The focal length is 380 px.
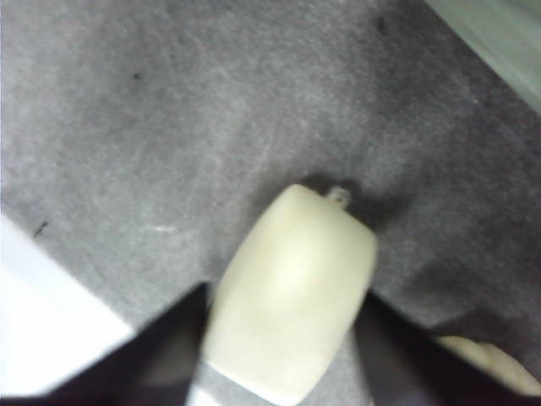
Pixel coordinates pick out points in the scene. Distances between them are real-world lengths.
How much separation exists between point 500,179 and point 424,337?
59 millimetres

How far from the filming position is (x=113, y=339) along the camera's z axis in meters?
0.151

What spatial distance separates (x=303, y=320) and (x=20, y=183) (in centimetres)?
11.8

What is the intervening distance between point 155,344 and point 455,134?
0.327ft

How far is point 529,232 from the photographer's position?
117mm

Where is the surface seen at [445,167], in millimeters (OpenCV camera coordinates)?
(51, -11, 117)

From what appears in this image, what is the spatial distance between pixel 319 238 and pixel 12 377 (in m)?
0.159

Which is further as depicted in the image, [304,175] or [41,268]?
[41,268]

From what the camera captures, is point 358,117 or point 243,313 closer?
point 243,313

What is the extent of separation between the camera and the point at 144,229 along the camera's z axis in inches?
5.44

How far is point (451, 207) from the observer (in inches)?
4.70

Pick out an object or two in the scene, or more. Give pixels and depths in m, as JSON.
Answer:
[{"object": "smooth bun", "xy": [292, 292], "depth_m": 0.094}, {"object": "grey tabletop", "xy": [169, 128], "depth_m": 0.128}]

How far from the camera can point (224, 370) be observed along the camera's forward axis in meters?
0.100

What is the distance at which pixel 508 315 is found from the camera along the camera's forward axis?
124 mm

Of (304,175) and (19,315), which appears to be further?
(19,315)

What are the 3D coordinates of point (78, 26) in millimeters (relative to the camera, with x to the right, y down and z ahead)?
(-65, -57, 125)

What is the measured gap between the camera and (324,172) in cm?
12.3

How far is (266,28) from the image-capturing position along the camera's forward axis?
0.381ft
